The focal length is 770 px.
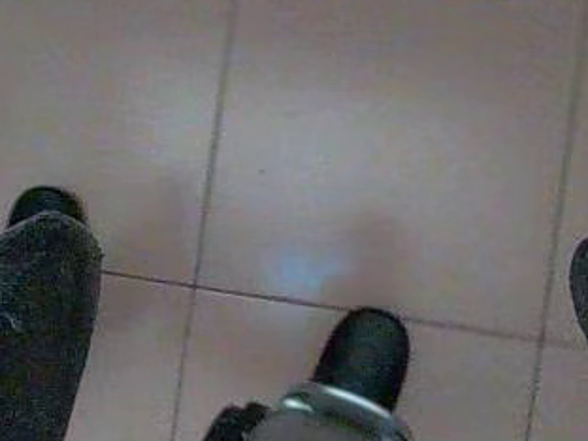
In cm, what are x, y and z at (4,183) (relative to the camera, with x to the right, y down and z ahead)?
(-26.0, -3.3, 67.6)

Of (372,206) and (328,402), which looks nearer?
(328,402)

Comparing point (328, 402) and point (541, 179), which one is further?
point (541, 179)

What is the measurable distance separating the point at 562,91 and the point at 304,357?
0.309m

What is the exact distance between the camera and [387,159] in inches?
25.59

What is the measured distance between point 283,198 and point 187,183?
0.279 ft

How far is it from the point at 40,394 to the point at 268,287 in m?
0.582

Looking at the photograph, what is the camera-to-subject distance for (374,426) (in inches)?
14.00

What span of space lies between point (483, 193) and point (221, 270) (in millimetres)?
232

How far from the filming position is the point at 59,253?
0.288ft

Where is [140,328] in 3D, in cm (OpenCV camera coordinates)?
(-13.5, 9.4, 66.6)

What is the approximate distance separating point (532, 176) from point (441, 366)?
0.576 feet

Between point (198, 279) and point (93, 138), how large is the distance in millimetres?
156

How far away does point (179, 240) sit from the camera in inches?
26.14

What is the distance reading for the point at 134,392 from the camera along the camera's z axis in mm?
665

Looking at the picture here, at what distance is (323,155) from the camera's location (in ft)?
2.146

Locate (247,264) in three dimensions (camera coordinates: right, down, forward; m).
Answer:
(-0.040, 0.038, 0.660)

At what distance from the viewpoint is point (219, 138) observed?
0.661 m

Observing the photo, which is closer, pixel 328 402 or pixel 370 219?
pixel 328 402

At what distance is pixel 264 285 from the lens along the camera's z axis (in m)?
0.658

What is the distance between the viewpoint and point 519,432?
64.0 centimetres
